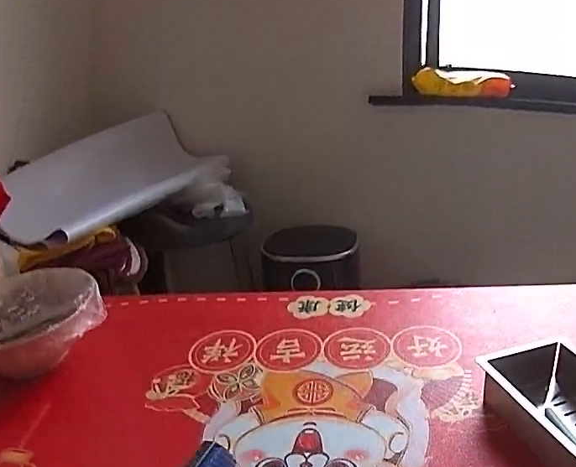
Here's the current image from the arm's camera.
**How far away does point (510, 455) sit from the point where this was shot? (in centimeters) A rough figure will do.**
Maybe 35 centimeters.

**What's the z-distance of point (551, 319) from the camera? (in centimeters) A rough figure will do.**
54 centimeters from the camera.

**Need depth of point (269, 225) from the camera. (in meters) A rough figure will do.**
That's 1.40 meters.

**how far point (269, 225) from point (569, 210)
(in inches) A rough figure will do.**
33 inches or so.

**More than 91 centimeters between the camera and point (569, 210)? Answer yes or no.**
yes

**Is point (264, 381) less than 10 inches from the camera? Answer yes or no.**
no

